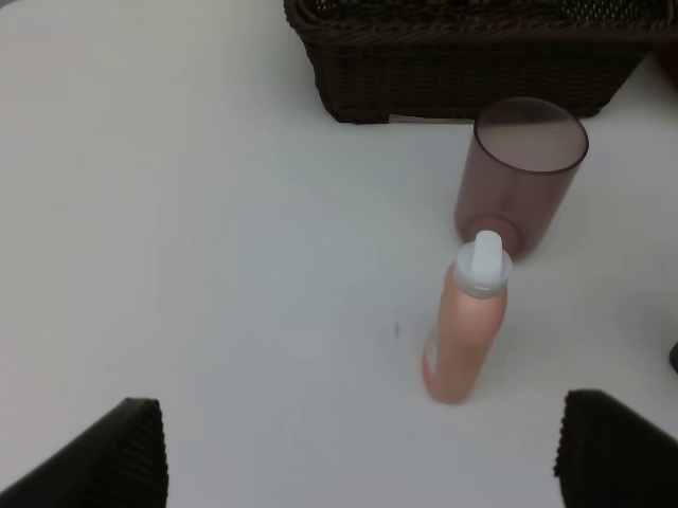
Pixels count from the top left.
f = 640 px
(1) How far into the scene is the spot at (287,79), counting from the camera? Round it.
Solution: approx. 57 centimetres
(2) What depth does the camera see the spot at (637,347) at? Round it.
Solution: approx. 43 centimetres
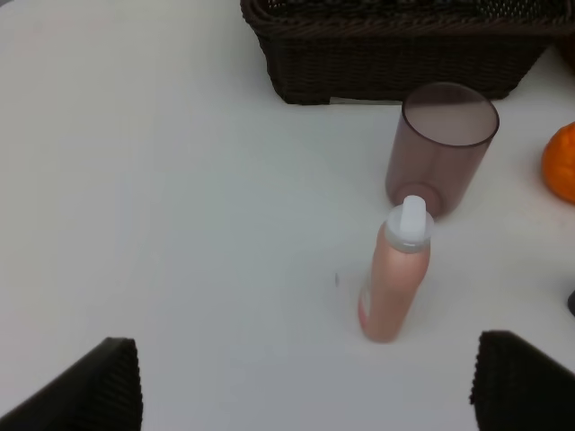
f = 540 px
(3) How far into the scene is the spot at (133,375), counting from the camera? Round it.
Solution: approx. 12 centimetres
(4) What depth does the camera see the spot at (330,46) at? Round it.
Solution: approx. 47 centimetres
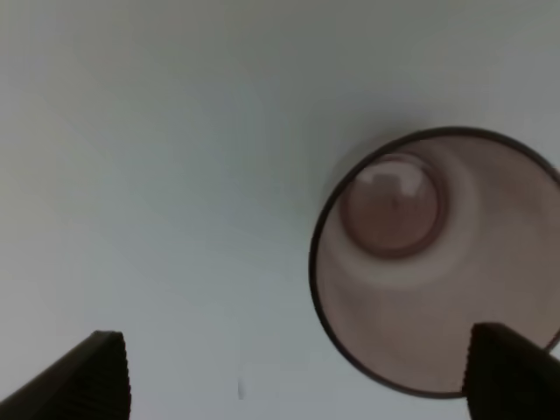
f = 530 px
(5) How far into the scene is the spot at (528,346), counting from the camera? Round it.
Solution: approx. 11 centimetres
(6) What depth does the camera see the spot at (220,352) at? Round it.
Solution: approx. 23 centimetres
